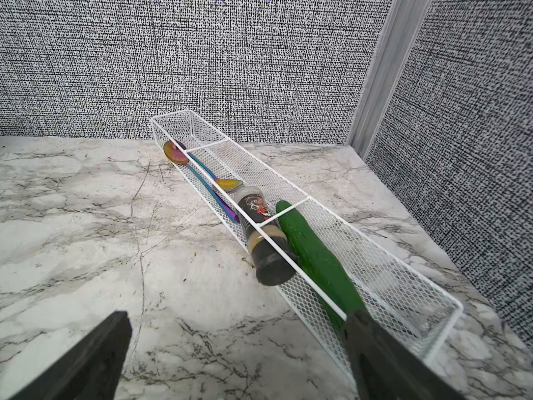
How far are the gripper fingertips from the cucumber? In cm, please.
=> about 13.4 centimetres
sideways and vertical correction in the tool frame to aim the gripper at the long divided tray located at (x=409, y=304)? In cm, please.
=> right: 15.6 centimetres, then down: 8.7 centimetres
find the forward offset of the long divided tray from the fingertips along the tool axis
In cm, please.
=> about 8.3 centimetres
